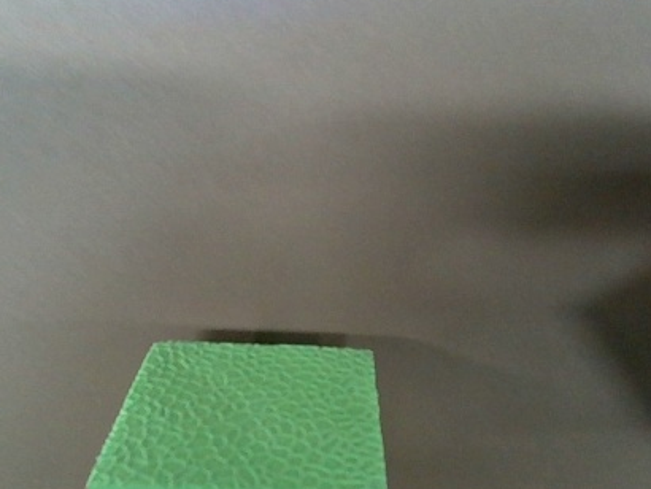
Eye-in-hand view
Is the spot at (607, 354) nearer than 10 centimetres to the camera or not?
nope

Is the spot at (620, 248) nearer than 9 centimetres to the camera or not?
nope

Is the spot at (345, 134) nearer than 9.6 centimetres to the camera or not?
nope

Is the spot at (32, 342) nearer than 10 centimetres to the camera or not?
nope

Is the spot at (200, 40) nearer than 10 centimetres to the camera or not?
nope

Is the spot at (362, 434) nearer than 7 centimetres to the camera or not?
nope

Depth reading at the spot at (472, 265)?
approx. 18.2 centimetres

